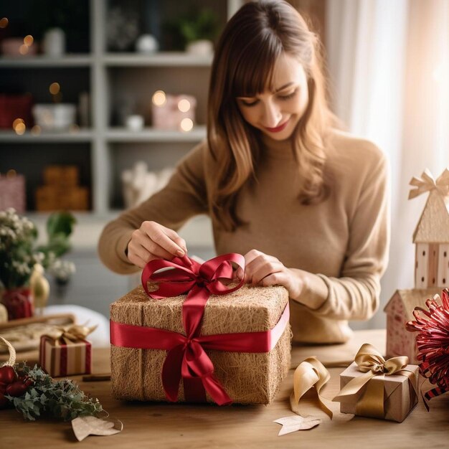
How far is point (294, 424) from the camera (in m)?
0.92
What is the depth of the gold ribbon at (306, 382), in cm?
101.7
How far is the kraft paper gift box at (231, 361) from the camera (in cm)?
96.8
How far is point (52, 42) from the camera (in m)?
3.43
